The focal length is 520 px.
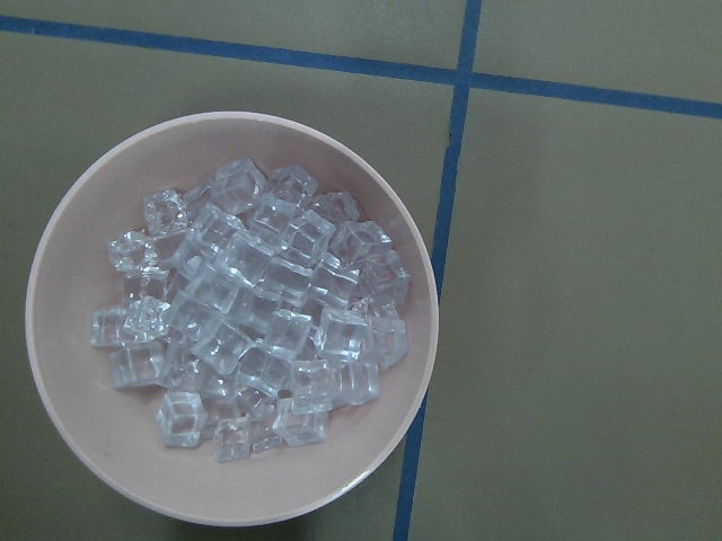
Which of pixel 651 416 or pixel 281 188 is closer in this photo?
pixel 281 188

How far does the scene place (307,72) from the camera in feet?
1.138

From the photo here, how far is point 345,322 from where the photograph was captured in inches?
11.31

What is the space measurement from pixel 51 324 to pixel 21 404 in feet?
0.425

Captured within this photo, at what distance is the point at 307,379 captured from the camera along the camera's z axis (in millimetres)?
295

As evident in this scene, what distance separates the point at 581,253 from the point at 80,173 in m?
0.339

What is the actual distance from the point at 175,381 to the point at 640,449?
0.988ft

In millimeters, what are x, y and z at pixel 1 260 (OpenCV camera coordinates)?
(-245, -5, 353)

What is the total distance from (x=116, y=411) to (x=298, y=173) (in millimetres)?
168

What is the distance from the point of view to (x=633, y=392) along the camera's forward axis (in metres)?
0.346

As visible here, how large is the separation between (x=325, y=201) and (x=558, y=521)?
0.860ft

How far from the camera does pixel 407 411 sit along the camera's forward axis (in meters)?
0.252

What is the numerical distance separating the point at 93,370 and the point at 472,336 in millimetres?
230

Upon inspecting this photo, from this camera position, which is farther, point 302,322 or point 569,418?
point 569,418

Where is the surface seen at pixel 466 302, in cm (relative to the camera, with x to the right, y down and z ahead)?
(6.9, 2.2, 34.7)

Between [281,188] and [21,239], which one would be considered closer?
[281,188]

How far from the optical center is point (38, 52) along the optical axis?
350 millimetres

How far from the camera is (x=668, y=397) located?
1.134 ft

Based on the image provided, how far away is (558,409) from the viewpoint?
0.347 m

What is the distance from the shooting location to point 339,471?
10.62 inches

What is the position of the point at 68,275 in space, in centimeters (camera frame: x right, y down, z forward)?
(-15.4, 0.4, 27.3)
